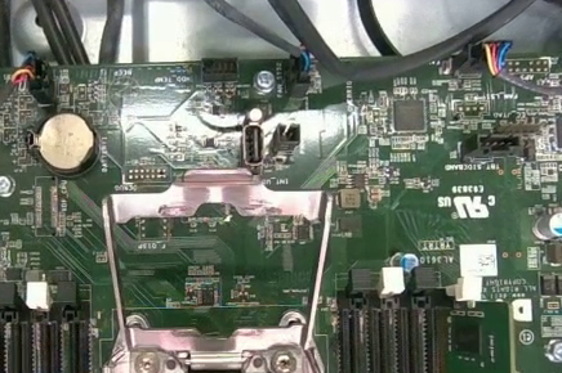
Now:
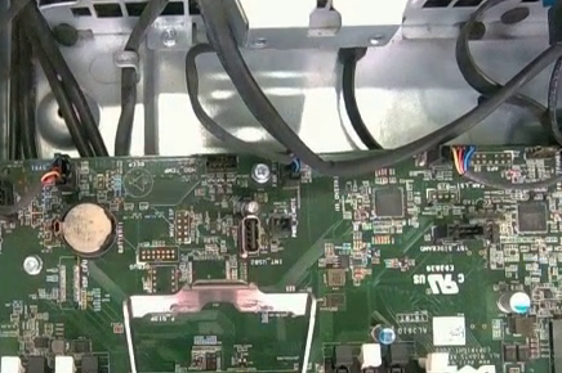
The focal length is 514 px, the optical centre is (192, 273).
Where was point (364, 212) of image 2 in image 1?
[381, 126]
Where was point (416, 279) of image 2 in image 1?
[441, 202]
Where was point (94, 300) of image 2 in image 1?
[74, 225]
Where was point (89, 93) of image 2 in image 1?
[71, 1]
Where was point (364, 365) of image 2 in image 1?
[383, 293]
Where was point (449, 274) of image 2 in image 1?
[478, 196]
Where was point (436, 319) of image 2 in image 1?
[463, 247]
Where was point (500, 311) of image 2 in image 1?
[537, 238]
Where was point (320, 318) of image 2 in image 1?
[332, 245]
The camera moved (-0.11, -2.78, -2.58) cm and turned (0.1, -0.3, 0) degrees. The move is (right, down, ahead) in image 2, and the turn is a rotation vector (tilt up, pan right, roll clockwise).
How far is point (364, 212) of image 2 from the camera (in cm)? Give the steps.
In image 1: (381, 126)
Lens distortion: small
With the camera's turn undone = (381, 126) rotated by (-0.1, 0.3, 0) degrees = (384, 127)
Disparity in y = 127 - 212 = -85 px
Pixels from centre = 127 - 273 = -146 px
Depth = (focal length · move down - pixels from centre · move ahead) / disparity = (514 · (-2.78) - (-146) · (-2.58)) / (-85) = (-1428.92 - 376.68) / (-85) = -1805.6 / (-85) = 21.2 cm
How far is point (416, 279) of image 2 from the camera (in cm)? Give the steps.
In image 1: (441, 202)
Lens distortion: small
With the camera's turn undone = (441, 202) rotated by (-0.1, 0.3, 0) degrees = (444, 203)
Disparity in y = 203 - 279 = -76 px
Pixels from centre = 203 - 273 = -70 px
Depth = (focal length · move down - pixels from centre · move ahead) / disparity = (514 · (-2.78) - (-70) · (-2.58)) / (-76) = (-1428.92 - 180.6) / (-76) = -1609.52 / (-76) = 21.2 cm
